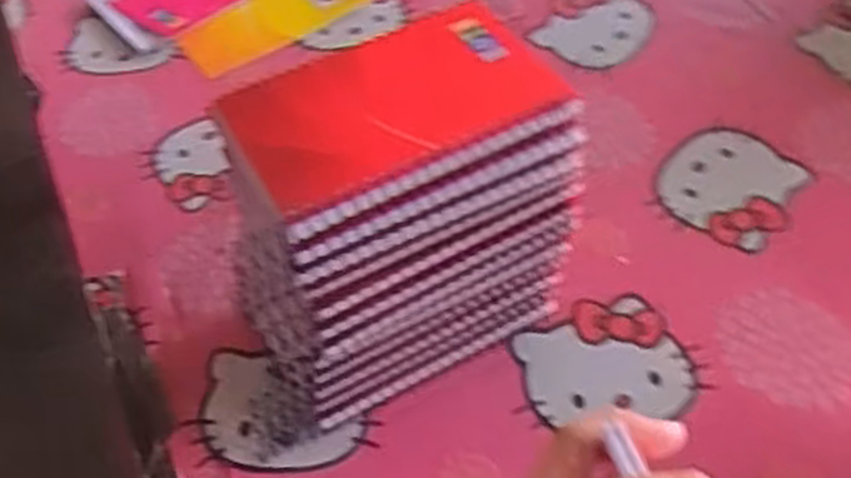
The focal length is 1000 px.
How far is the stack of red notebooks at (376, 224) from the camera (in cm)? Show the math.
Edges: (478, 4), (274, 445)
Actual span ≈ 22.3 cm
Span in pixels = √((478 - 274)² + (445 - 4)²) = 486 px
Depth = focal length · actual span / span in pixels = 1000 · 22.3 / 486 = 45.9 cm
